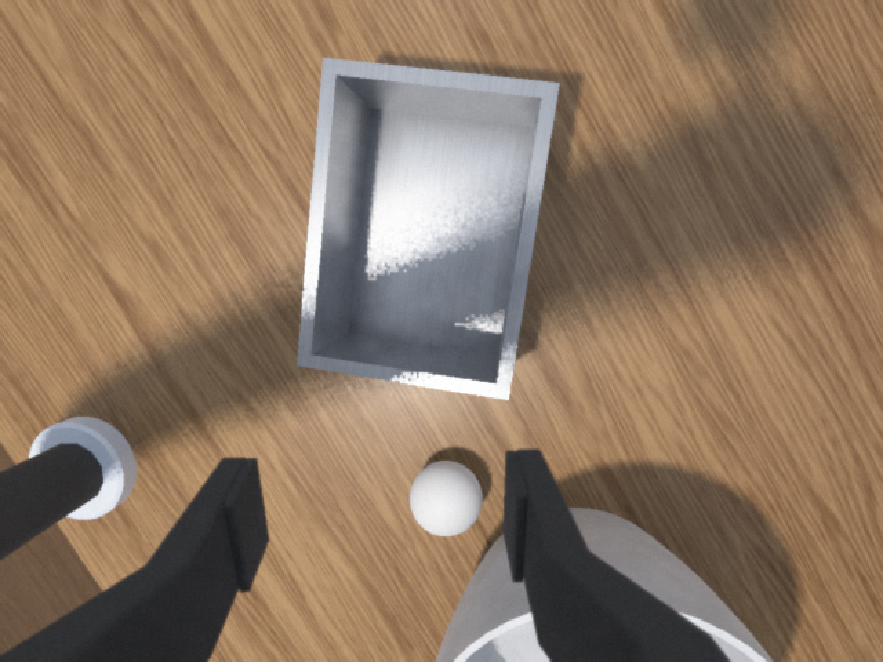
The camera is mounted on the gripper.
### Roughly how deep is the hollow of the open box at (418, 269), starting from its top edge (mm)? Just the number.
83

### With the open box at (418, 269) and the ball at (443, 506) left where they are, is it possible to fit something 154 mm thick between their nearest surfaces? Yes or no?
no

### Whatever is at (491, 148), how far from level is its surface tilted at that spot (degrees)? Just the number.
0

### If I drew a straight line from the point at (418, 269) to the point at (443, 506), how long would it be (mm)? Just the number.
178

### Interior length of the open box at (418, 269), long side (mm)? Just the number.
170

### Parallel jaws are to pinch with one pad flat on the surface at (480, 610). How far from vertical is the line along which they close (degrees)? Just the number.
85

